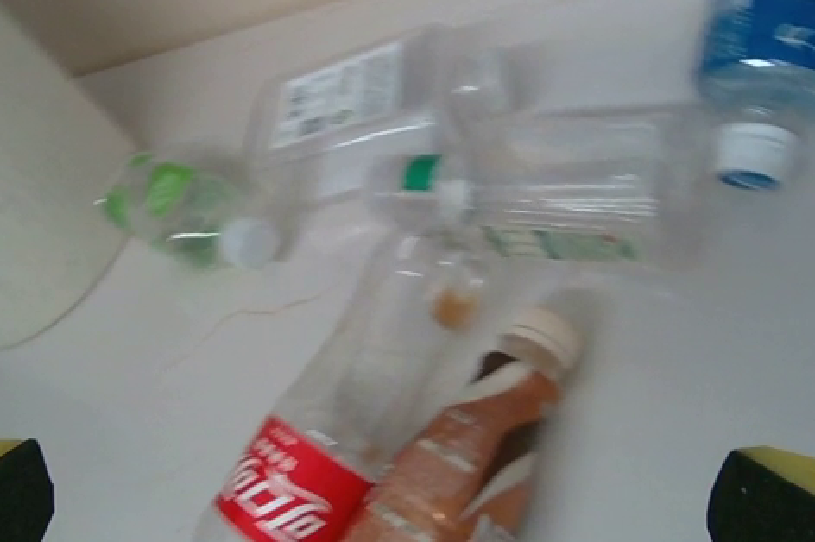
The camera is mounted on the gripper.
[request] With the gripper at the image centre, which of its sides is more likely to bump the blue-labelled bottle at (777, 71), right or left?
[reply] right
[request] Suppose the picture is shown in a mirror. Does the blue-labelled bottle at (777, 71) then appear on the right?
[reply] no
